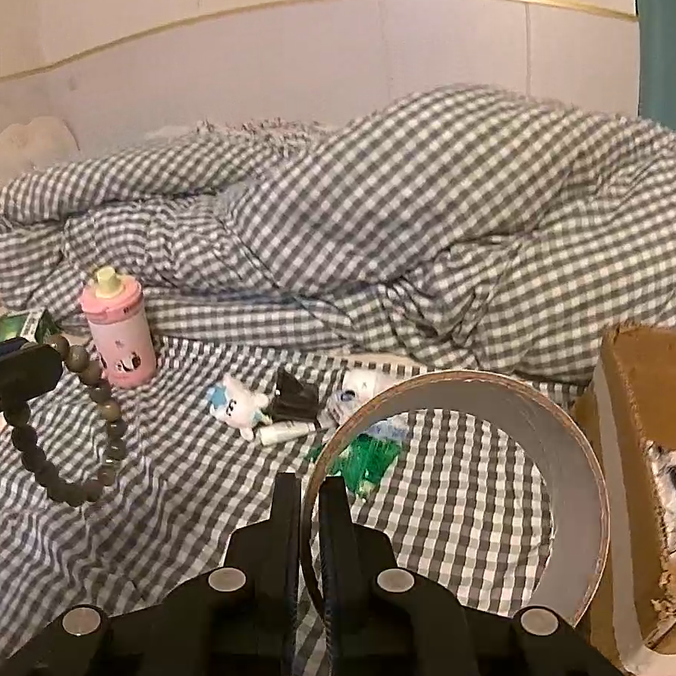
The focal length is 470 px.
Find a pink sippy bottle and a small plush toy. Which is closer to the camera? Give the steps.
Pink sippy bottle: at (111, 300), depth: about 55.2 cm
Small plush toy: at (238, 407), depth: about 50.0 cm
Depths: 50.0 < 55.2
Closer: small plush toy
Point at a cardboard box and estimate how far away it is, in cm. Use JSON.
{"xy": [668, 389], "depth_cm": 35.1}
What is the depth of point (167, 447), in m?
0.498
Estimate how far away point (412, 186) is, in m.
0.484
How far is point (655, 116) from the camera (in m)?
0.929
